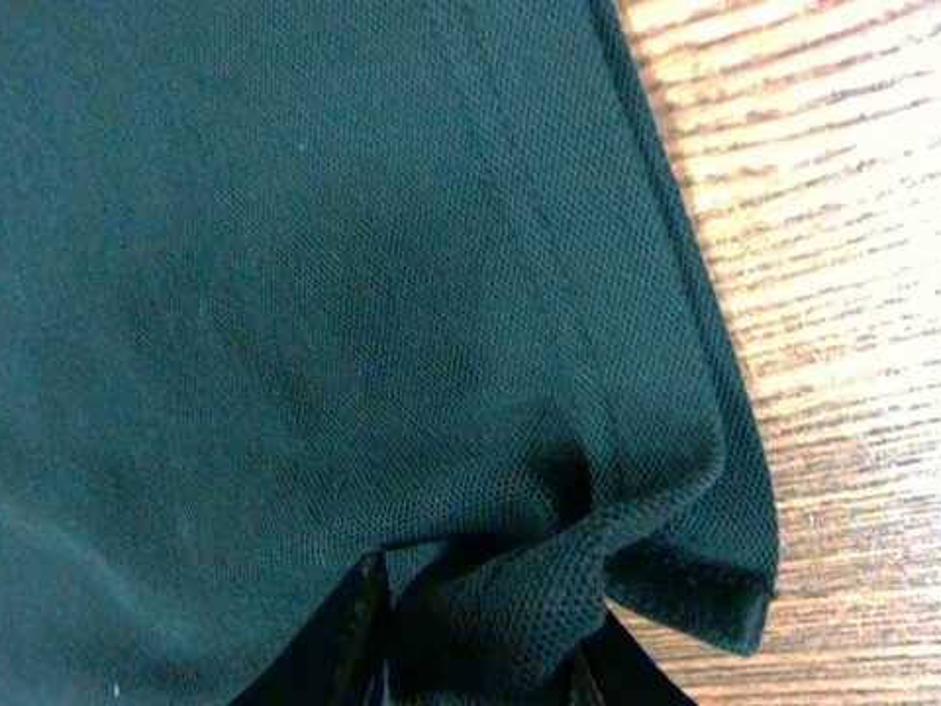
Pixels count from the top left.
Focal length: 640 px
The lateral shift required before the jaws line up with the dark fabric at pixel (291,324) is 3cm to the left.
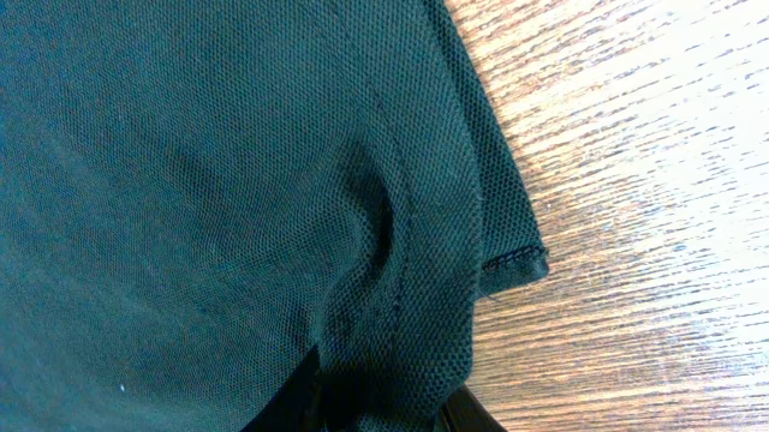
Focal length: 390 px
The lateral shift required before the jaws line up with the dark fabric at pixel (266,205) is 3cm to the left.
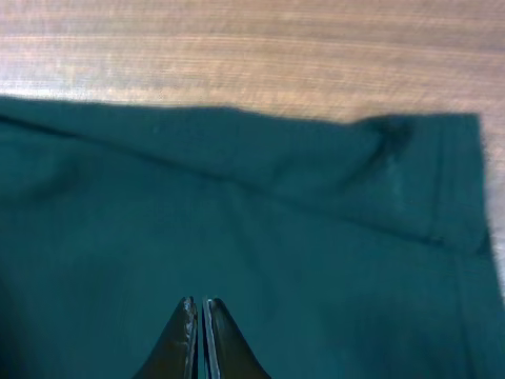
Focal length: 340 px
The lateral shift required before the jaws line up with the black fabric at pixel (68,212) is 9cm to the left.
